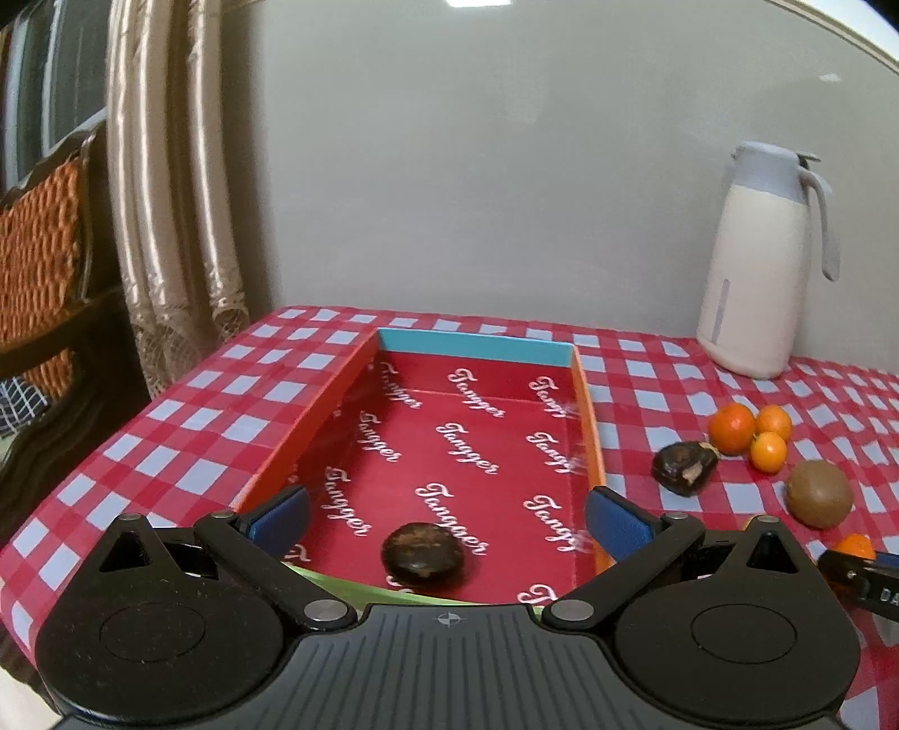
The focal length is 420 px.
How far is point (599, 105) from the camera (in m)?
0.412
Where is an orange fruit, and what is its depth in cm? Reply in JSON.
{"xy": [731, 427], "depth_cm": 27.4}
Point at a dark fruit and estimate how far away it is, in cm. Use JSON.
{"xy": [422, 556], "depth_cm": 18.7}
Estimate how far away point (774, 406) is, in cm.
28.6
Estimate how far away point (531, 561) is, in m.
0.216
